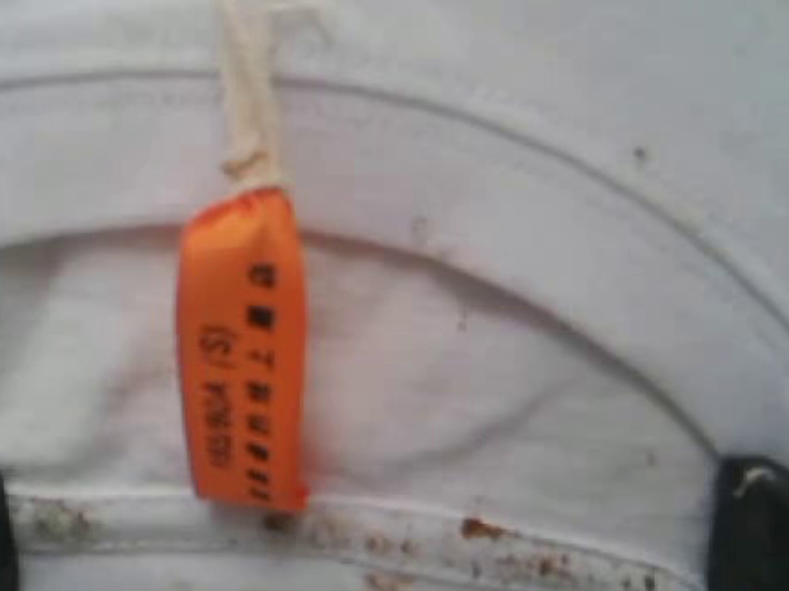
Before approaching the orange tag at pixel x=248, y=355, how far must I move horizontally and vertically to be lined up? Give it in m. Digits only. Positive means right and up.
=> -0.014, +0.026
